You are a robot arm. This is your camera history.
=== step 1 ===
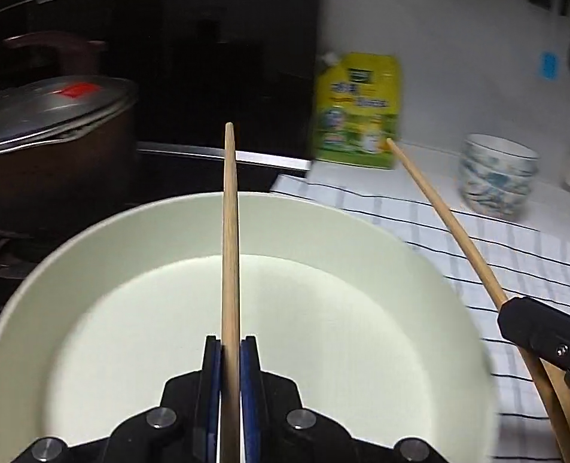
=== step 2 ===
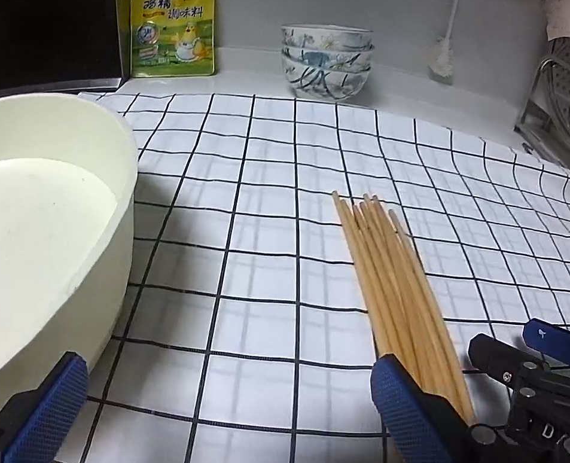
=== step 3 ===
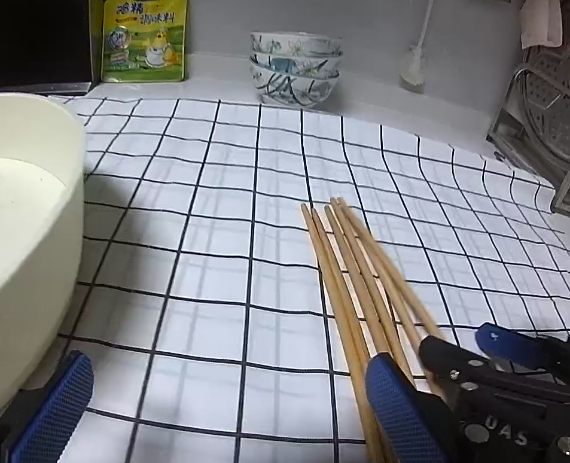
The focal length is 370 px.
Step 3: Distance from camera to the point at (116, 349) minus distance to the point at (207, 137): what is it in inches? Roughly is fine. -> I'd say -7 inches.
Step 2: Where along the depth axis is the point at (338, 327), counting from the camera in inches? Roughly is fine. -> It's roughly 8 inches from the lens.
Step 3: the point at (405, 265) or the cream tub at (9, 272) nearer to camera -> I'd say the cream tub at (9, 272).
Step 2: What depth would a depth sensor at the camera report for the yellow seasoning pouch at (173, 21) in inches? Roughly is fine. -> The camera is 18 inches from the yellow seasoning pouch at (173, 21).
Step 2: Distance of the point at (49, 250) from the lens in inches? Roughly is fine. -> 7 inches or so.
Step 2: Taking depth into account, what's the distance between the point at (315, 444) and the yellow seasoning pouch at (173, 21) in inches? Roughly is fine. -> Best guess: 21 inches.
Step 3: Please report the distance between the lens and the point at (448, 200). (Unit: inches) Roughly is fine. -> Somewhere near 14 inches.
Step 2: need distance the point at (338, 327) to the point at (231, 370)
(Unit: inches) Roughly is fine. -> About 3 inches apart.
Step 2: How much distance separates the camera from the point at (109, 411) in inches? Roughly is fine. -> It's 6 inches away.
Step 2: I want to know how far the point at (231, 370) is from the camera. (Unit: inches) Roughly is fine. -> Roughly 7 inches from the viewpoint.
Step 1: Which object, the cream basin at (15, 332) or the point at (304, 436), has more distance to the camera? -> The cream basin at (15, 332) is the farther one.
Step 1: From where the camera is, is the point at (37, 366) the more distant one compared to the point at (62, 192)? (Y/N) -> N.
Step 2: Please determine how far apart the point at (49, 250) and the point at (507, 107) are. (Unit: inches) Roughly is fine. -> Around 27 inches.
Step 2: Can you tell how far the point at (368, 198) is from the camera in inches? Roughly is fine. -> Its depth is about 12 inches.
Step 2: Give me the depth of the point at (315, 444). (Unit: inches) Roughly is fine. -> The depth is 6 inches.
